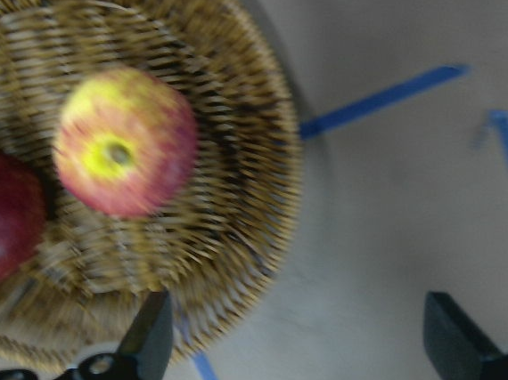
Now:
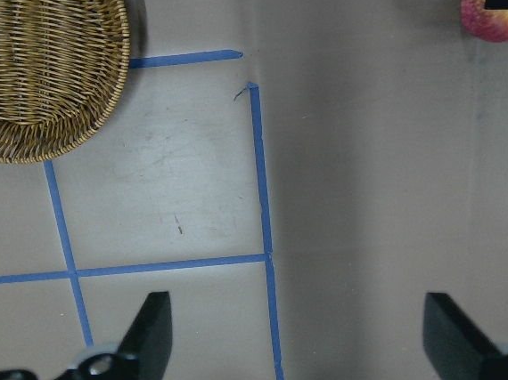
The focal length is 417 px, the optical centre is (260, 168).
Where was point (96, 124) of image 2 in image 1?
[267, 265]
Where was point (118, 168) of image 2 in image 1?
[299, 311]
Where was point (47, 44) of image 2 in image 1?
hidden
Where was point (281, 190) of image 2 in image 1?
out of view
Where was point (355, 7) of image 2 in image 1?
out of view
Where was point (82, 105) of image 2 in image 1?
[222, 233]
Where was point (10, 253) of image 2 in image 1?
out of view
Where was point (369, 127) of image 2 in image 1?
out of view
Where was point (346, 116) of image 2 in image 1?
out of view
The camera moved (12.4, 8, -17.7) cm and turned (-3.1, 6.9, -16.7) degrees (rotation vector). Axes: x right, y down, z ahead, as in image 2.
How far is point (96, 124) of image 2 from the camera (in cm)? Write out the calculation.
Same point in image 1: (267, 265)
Lens distortion: small
Corrected for the turn = (267, 265) rotated by (3.1, -6.9, 16.7) degrees = (193, 233)
Disparity in y = 233 - 124 = 109 px
Pixels from centre = 233 - 168 = 65 px
Depth = (focal length * move down - pixels from centre * move ahead) / disparity = (417 * 8 - 65 * (-17.7)) / 109 = (3336 - (-1150.5)) / 109 = 4486.5 / 109 = 41.2 cm
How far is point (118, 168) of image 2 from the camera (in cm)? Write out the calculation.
Same point in image 1: (299, 311)
Lens distortion: small
Corrected for the turn = (299, 311) rotated by (3.1, -6.9, 16.7) degrees = (210, 285)
Disparity in y = 285 - 168 = 117 px
Pixels from centre = 285 - 168 = 117 px
Depth = (focal length * move down - pixels from centre * move ahead) / disparity = (417 * 8 - 117 * (-17.7)) / 117 = (3336 - (-2070.9)) / 117 = 5406.9 / 117 = 46.2 cm
